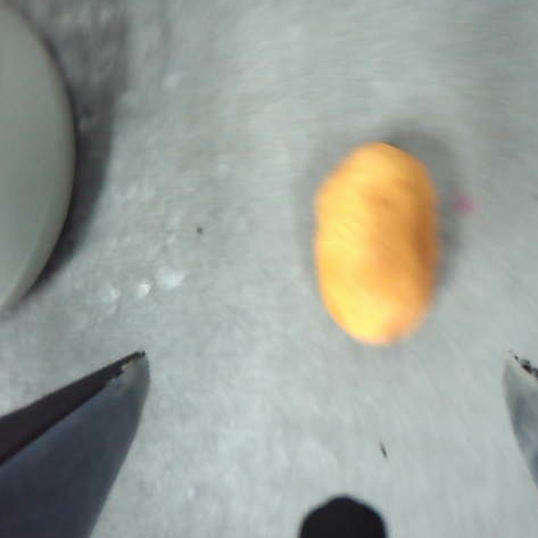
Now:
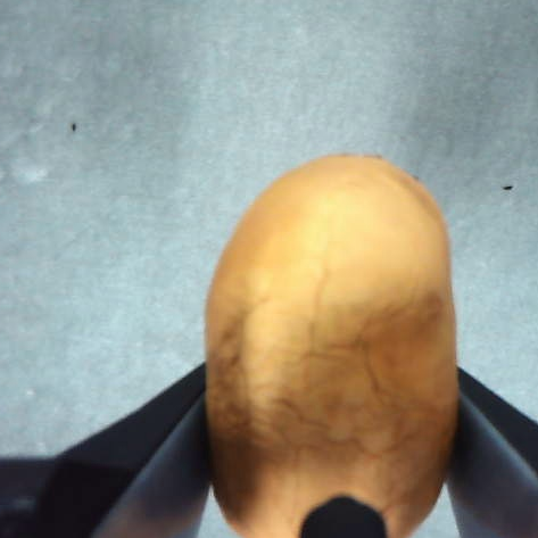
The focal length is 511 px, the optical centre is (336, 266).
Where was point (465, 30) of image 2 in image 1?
out of view
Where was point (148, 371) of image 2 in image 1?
[291, 459]
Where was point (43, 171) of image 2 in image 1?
[182, 275]
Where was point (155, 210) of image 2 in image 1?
[275, 292]
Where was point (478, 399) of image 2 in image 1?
on the gripper
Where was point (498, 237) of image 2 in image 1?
out of view
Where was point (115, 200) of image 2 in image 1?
[240, 289]
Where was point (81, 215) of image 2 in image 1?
[214, 309]
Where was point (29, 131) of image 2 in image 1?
[166, 242]
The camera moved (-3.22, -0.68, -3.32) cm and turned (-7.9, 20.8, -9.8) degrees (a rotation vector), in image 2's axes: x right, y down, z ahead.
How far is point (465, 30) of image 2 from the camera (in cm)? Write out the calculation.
Match in image 1: out of view, so can't triangulate
Depth by eye ≈ 29.3 cm
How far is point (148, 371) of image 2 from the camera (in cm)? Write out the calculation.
Match in image 1: (291, 459)
Lens distortion: small
Without the rotation = (291, 459) rotated by (7.9, -20.8, 9.8) degrees = (66, 371)
Shift in x = 66 - 148 = -82 px
Pixels from centre = 66 - 336 = -270 px
Depth = (focal length × move right - pixels from centre × move ahead) / shift = (511 × (-3.22) - (-270) × (-3.32)) / (-82) = (-1645.42 - 896.4) / (-82) = -2541.82 / (-82) = 31.0 cm
